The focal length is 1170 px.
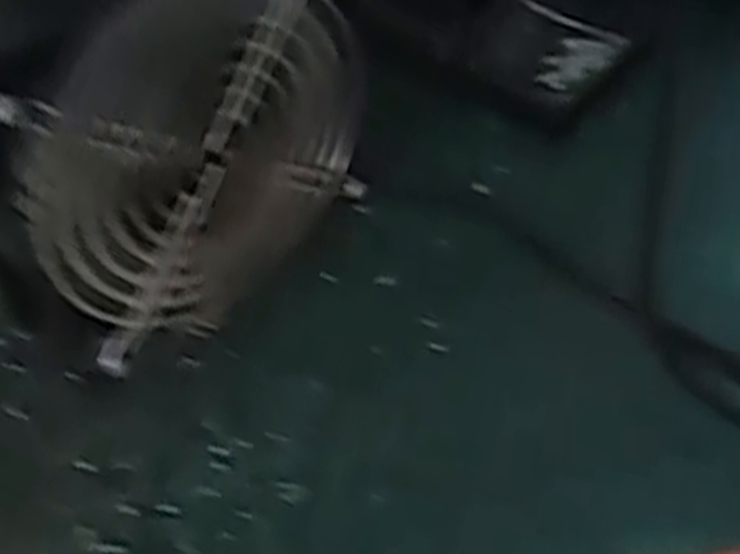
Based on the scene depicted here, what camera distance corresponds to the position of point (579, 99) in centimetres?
47.1

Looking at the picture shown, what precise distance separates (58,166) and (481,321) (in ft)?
0.542

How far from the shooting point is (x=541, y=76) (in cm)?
47.3

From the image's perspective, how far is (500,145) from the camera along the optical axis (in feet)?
1.523

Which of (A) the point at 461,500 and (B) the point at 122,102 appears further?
(A) the point at 461,500

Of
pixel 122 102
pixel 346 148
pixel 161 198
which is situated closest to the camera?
pixel 122 102

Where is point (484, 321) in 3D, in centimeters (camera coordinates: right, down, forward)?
(4.2, 1.6, 42.7)

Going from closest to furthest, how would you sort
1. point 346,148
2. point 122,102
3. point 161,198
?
point 122,102, point 161,198, point 346,148

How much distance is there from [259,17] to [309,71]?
0.109ft

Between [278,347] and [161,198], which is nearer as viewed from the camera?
[161,198]

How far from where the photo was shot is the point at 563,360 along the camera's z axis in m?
0.411

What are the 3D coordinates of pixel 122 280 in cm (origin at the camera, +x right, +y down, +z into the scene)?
(-8.1, 0.1, 38.6)

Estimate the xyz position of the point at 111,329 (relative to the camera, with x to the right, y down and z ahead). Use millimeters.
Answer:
(-88, 18, 399)

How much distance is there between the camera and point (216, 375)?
0.419 meters

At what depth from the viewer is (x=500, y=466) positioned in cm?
39.3

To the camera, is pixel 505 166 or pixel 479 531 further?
pixel 505 166

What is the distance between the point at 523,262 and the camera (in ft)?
1.436

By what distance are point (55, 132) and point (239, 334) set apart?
122mm

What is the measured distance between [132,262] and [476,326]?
0.126 m

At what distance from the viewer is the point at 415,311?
1.413ft

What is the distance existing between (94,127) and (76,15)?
3.2cm

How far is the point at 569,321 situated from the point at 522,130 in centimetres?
9.0

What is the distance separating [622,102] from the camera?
0.473 m
